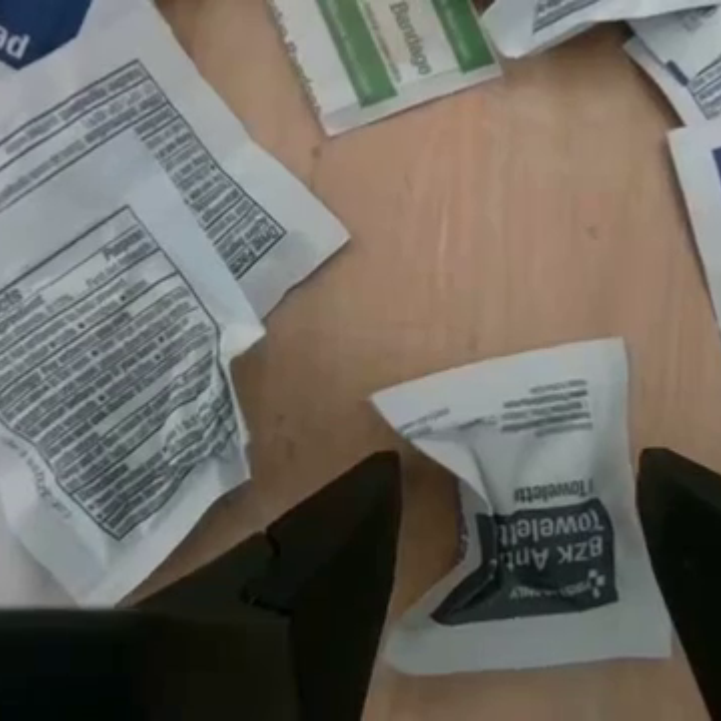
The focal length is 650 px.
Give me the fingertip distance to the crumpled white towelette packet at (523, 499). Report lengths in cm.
About 0.6 cm.

